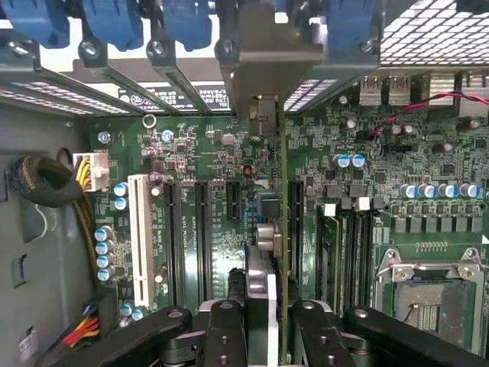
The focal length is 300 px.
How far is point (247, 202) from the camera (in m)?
0.202
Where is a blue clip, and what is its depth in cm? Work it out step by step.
Position in the image: (182, 20)
Edge pixels: (164, 25), (212, 25)
Size in the image = 212 - 164 = 48 px
Real size ≈ 1.2 cm
Distance = focal length * real size / size in the image = 300 * 1.2 / 48 = 7.5 cm
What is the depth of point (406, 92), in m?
0.178
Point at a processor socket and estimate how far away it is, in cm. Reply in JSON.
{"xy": [428, 294], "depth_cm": 20.7}
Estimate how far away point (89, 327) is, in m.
0.180
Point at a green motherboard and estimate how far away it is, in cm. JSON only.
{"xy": [207, 152], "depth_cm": 19.8}
